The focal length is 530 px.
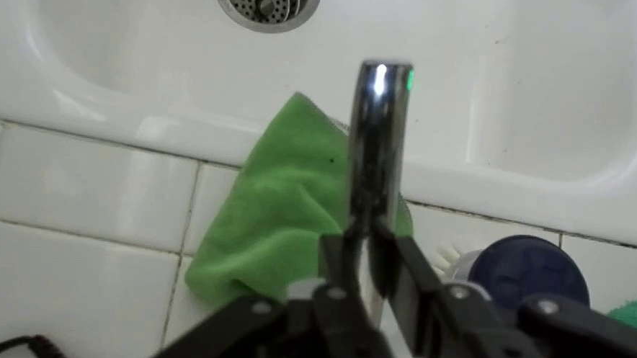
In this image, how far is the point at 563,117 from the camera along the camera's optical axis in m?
0.46

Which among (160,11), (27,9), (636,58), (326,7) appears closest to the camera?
(27,9)

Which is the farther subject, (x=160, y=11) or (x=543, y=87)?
(x=160, y=11)

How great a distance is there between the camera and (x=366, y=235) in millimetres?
176

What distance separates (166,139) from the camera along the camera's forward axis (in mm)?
304

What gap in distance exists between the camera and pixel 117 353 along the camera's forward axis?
27.2 cm

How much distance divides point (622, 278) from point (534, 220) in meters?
0.07

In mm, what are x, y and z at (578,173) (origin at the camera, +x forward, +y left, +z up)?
(386, -180, 3)

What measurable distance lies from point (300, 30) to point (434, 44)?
0.14 metres

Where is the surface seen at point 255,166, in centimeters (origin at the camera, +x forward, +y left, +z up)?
(30.0, 3.6, 0.7)

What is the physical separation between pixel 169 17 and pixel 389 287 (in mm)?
455

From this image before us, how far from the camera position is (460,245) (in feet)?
1.06

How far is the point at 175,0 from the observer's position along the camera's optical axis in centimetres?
55.0

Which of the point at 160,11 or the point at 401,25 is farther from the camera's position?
the point at 401,25

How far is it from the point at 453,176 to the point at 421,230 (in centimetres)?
4.1

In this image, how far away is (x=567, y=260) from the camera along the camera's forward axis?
253 mm

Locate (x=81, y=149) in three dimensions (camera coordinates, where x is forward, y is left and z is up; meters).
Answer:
(0.294, 0.135, 0.017)

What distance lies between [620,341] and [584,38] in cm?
40.7

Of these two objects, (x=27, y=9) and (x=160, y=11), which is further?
(x=160, y=11)

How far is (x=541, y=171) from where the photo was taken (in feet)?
1.46

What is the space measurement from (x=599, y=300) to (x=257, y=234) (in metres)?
0.21

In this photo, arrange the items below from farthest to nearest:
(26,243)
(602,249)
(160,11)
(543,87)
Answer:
(160,11) > (543,87) > (602,249) > (26,243)

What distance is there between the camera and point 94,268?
0.28 meters
